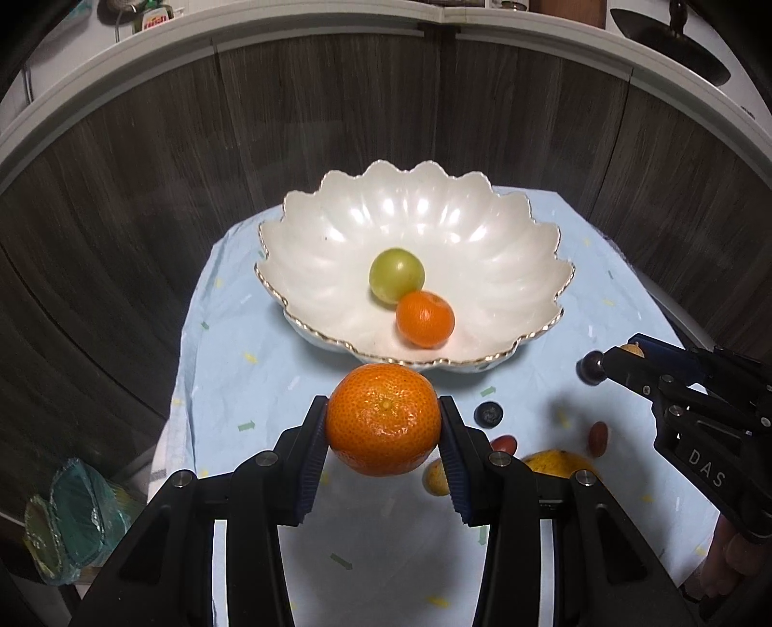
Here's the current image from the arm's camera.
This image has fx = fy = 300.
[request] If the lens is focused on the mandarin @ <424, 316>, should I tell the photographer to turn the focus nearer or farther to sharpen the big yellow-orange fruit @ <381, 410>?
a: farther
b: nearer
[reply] b: nearer
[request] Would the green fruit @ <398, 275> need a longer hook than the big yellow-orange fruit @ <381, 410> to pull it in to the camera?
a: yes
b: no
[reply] a: yes
